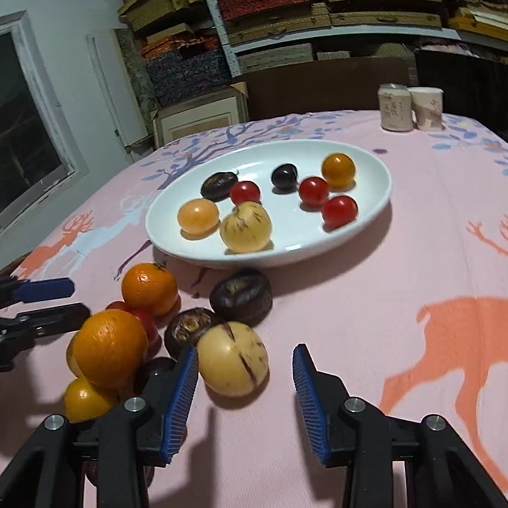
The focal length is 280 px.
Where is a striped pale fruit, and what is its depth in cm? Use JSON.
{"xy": [233, 365], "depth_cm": 13.6}
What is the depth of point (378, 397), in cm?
12.6
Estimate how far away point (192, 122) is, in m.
1.399
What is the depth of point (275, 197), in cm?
29.8
